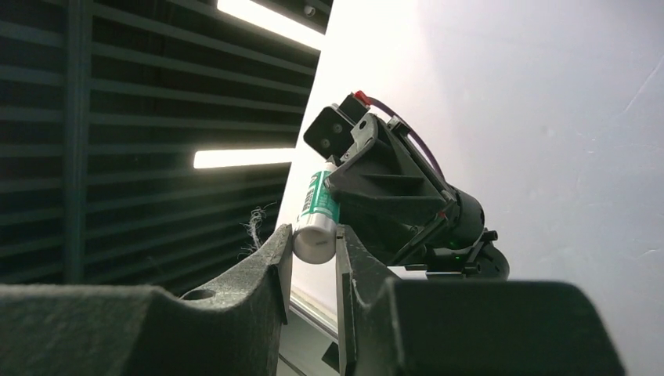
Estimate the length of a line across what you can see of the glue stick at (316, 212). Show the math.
Actual size ≈ 1.7 cm
Edge pixels: (301, 211), (338, 214)
Size in the image = √((338 − 301)² + (214 − 211)²) = 37 px
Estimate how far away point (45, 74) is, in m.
1.57
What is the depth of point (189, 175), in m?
2.30
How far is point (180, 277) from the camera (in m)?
2.55
